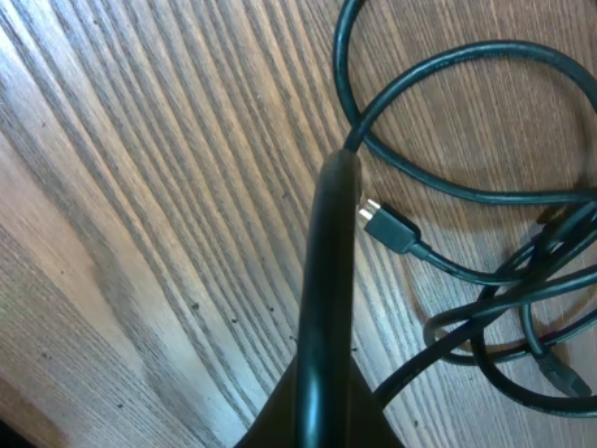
Looking at this photo, what's the depth of the point at (264,9)?
1: 7.4cm 2: 14.9cm 3: 30.2cm
2: 14.9cm
Of the point at (262,334) and the point at (108,219), which has the smaller depth?
1: the point at (108,219) 2: the point at (262,334)
1: the point at (108,219)
What distance is there between the point at (264,9) and the point at (262,334)?
1: 8.8cm 2: 14.8cm
2: 14.8cm
I'd like the distance from the camera to the point at (64,37).
1: 8.9cm 2: 15.2cm
2: 15.2cm
Estimate, in the real 3D scene, the distance from the point at (64,37) to the point at (566,160).
1: 20.5cm 2: 12.0cm
1: 20.5cm
